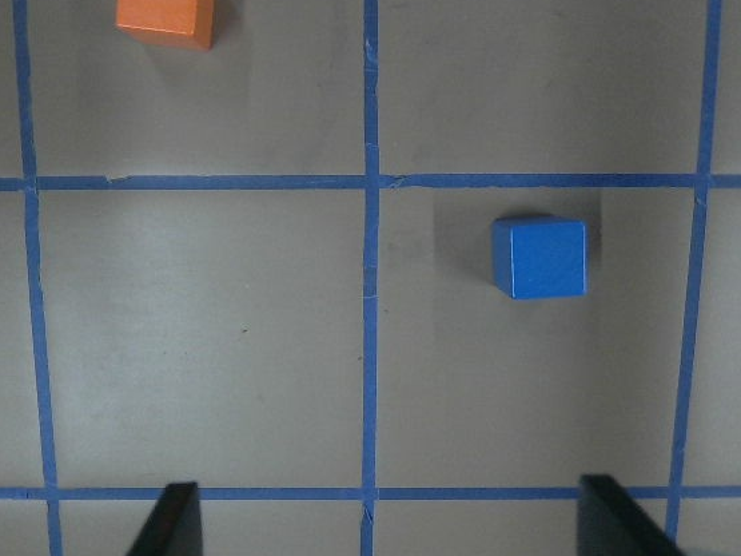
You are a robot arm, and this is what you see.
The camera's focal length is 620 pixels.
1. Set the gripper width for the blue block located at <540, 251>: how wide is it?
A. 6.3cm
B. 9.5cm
A.
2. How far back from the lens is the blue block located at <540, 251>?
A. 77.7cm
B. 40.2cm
B.
